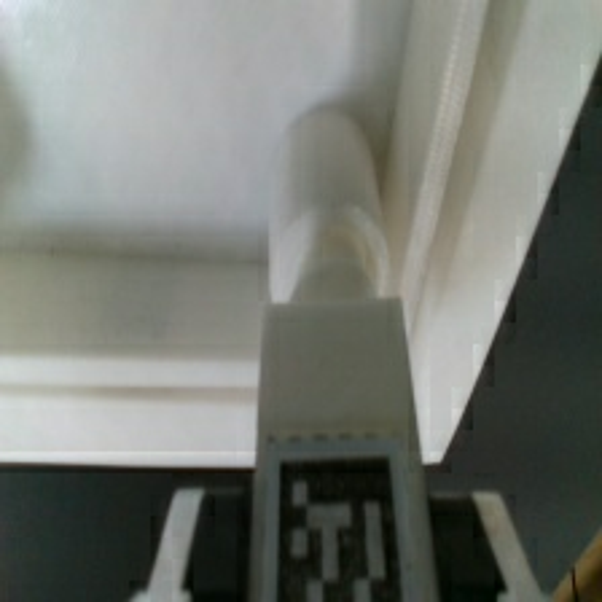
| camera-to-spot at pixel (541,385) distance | 188 mm |
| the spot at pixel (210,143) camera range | 126 mm |
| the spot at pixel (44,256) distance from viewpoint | 136 mm |
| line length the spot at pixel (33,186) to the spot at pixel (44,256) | 15 mm |
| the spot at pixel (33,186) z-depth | 127 mm |
